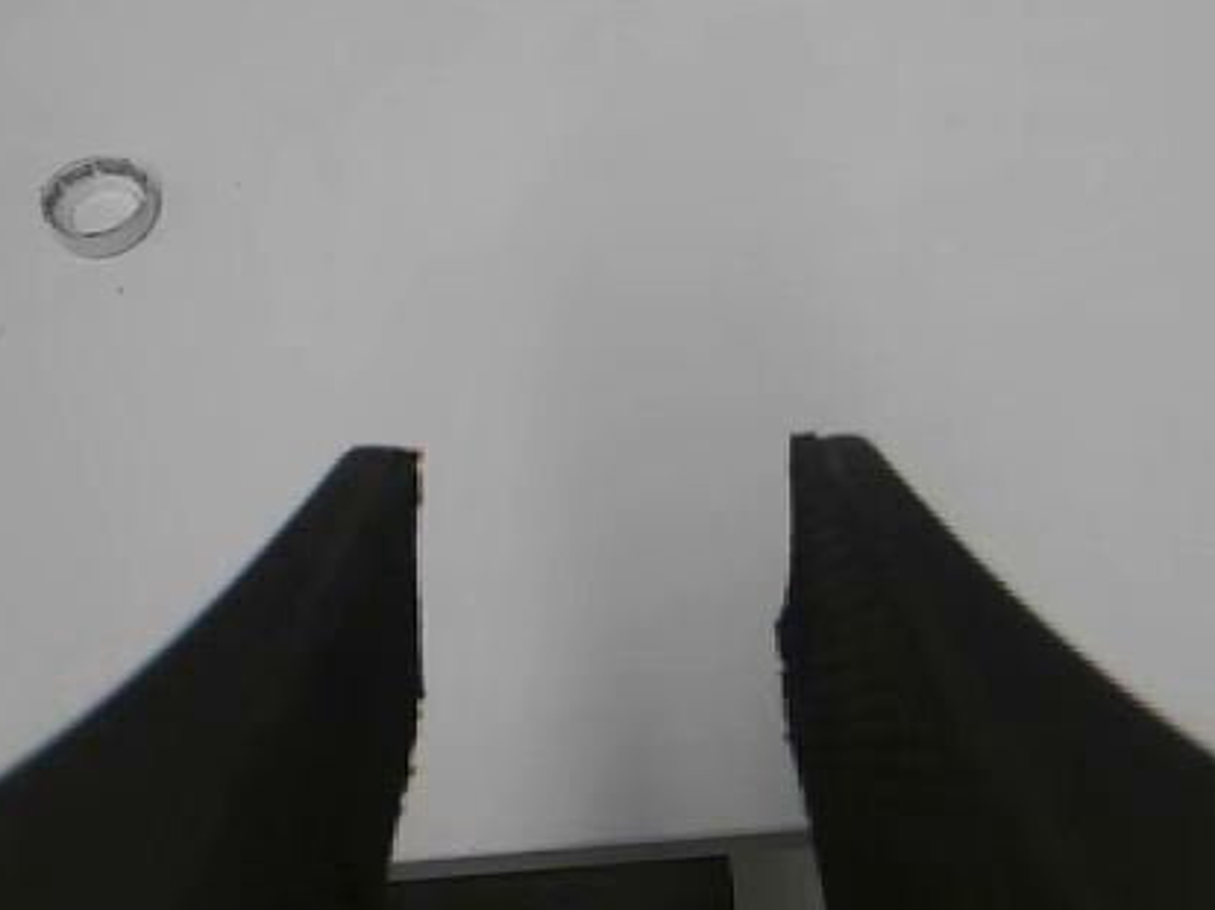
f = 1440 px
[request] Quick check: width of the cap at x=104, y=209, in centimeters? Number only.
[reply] 3.4
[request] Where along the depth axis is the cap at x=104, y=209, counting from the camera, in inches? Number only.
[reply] 16.8
